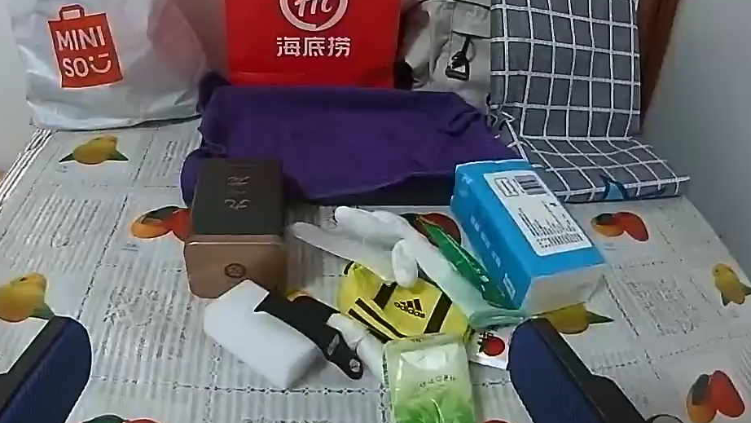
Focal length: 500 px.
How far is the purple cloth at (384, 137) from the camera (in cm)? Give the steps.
True span ~ 35.1 cm
Endpoints: (202, 139), (494, 137)
Apparent span = sqrt((494 - 202)**2 + (139 - 137)**2) = 292 px
Depth = focal length * true span / apparent span = 500 * 35.1 / 292 = 60.1 cm
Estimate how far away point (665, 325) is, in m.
0.372
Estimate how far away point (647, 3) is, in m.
0.696
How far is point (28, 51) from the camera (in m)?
0.566
